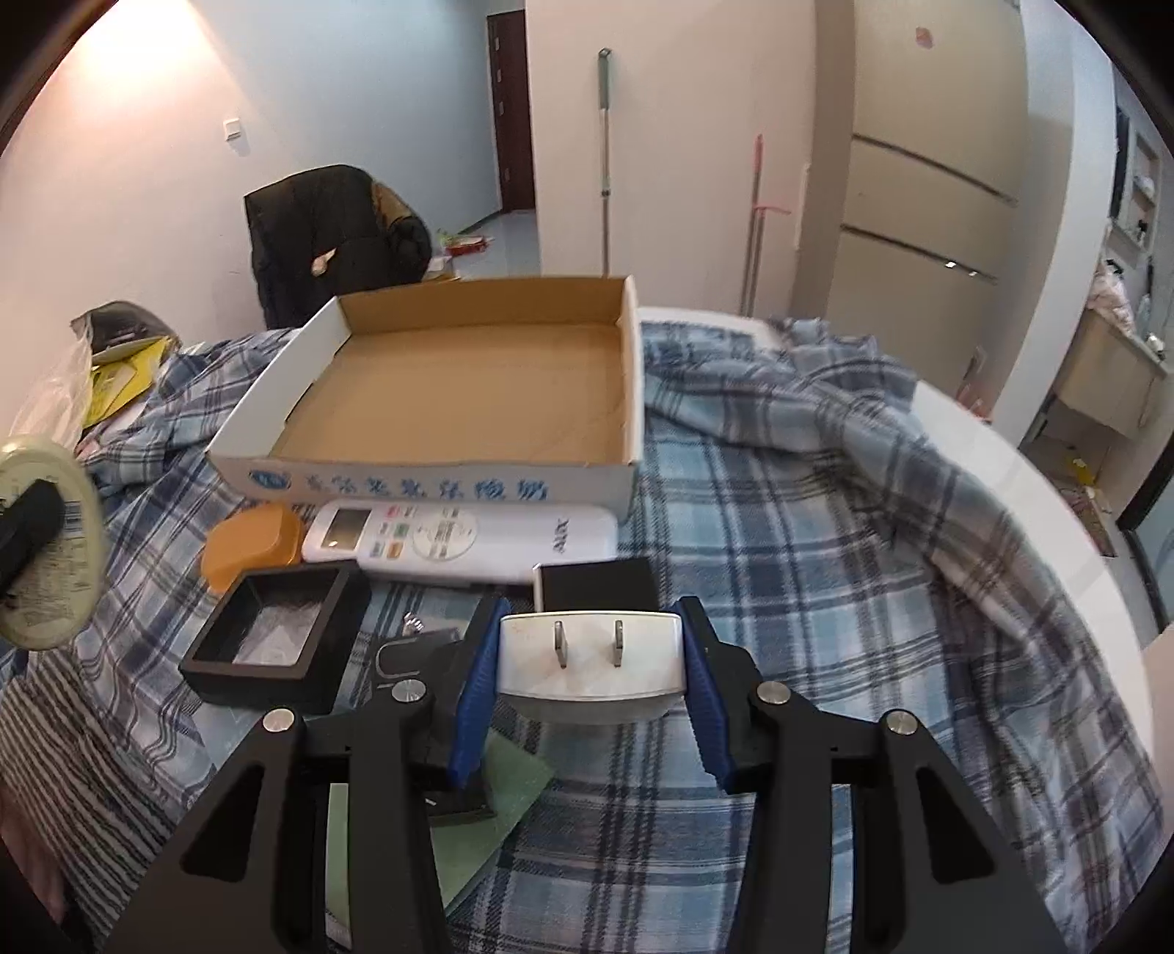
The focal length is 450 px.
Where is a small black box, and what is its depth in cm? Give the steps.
Position in the image: (599, 580)
Edges: (535, 584), (656, 584)
Apparent span = 656 - 535 = 121 px
True span ≈ 4.1 cm
Distance from the camera = focal length * true span / apparent span = 450 * 4.1 / 121 = 15.2 cm
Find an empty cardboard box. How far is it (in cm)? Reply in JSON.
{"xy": [441, 481], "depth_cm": 18.8}
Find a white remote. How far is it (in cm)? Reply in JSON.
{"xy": [470, 538], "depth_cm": 18.2}
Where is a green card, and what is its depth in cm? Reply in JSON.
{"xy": [507, 784], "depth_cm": 12.5}
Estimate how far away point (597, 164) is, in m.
1.231
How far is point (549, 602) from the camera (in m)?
0.144
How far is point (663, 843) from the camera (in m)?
0.111
